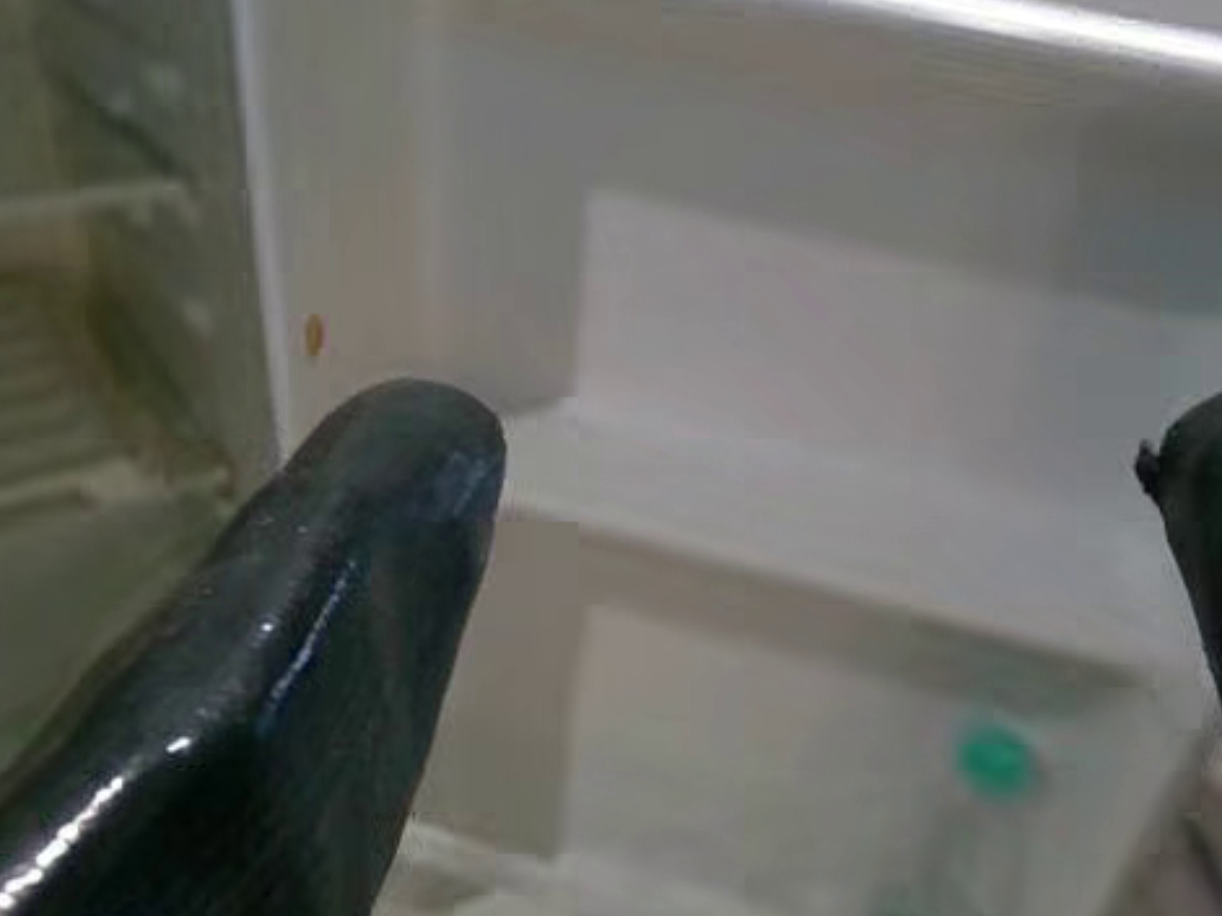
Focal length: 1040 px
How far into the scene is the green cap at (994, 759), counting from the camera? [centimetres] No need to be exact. 40 centimetres
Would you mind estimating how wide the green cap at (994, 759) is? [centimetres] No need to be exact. 3 centimetres
